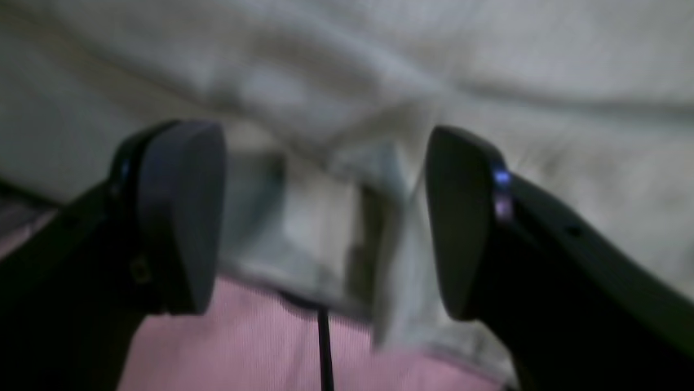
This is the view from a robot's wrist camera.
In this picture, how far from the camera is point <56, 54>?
13.5 centimetres.
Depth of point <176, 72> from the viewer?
14.1 centimetres.
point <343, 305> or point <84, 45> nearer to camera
Point <84, 45>.
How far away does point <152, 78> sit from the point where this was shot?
14.0 centimetres.
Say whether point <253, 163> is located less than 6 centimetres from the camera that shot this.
No.
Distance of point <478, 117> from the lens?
15.6 centimetres.
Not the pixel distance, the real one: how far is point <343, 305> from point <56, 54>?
13.1 centimetres.
